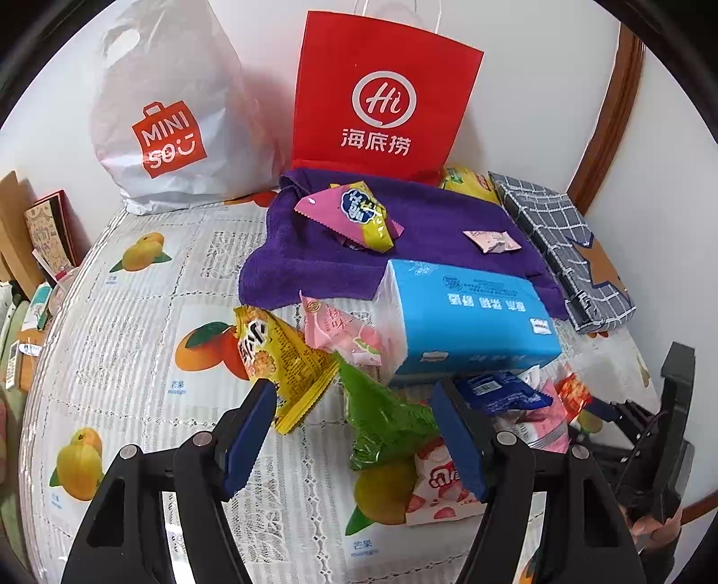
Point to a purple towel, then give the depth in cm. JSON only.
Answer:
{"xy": [426, 216], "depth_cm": 37.6}

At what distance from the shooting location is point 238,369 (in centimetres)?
19.3

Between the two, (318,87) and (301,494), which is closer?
(301,494)

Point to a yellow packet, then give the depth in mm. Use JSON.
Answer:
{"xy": [283, 355], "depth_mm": 170}

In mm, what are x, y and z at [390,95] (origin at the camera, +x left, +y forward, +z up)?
(-46, 271, 275)

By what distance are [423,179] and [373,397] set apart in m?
0.351

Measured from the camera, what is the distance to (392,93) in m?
0.268

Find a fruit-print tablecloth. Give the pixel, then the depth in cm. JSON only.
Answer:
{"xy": [135, 342], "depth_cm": 18.5}

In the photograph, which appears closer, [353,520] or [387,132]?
[353,520]

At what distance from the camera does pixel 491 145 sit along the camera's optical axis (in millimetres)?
439

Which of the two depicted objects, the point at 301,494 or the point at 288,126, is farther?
the point at 288,126

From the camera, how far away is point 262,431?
93 mm

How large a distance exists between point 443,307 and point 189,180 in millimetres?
329

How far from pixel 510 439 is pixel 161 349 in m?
0.239

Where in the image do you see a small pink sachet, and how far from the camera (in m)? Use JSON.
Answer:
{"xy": [492, 241], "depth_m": 0.338}

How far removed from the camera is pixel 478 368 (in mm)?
187

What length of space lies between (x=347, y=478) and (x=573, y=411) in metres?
0.213

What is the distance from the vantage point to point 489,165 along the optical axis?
47.5 cm

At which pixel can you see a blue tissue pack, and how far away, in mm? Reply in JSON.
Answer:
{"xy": [467, 315], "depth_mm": 186}

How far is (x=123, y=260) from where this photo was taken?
0.236m

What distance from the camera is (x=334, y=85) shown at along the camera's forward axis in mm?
256

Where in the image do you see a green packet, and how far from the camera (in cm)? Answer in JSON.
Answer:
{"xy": [386, 413], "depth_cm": 13.7}

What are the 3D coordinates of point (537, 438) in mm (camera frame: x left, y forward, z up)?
(-125, 143, -86)
